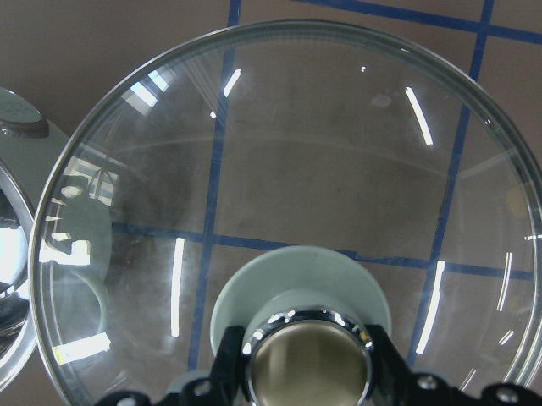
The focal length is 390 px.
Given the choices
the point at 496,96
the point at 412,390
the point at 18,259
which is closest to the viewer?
the point at 412,390

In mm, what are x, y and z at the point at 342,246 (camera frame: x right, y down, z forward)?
(67, 47, 397)

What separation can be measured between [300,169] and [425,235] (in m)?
0.153

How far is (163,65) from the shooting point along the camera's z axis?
0.169 metres

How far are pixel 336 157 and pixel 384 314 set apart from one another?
0.217 m

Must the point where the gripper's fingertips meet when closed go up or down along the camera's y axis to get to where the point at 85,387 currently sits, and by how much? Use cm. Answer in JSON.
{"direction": "down", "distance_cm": 3.1}

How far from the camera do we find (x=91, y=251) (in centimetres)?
20.0

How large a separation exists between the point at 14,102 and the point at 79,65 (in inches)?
3.03

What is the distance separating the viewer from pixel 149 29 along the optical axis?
0.353 metres

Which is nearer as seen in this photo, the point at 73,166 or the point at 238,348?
the point at 238,348

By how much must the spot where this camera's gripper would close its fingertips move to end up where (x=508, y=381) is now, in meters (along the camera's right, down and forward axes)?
(0.106, 0.031, 0.036)

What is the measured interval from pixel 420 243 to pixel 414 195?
0.054m

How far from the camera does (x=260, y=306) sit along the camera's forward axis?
0.146m

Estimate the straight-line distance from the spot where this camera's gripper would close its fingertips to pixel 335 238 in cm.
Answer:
23.7

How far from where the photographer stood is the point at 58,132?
32.6 cm

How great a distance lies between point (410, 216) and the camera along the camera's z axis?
39.2 cm

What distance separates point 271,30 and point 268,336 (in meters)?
0.124

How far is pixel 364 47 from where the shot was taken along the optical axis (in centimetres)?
17.5

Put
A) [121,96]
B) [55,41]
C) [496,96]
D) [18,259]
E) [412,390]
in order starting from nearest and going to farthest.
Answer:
[412,390] → [121,96] → [18,259] → [55,41] → [496,96]

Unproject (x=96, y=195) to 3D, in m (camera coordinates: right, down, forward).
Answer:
(-0.089, -0.002, 0.193)

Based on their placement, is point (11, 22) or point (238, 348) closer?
point (238, 348)

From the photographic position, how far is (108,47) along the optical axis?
35.4 centimetres

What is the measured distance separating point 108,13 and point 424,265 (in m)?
0.386

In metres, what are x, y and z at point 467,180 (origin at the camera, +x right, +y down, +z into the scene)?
(0.178, -0.018, 0.364)

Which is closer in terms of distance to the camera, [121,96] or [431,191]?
[121,96]

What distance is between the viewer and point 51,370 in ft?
0.575

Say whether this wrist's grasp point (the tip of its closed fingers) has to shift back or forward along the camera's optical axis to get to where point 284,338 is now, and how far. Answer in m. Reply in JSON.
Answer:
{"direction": "back", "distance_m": 0.036}
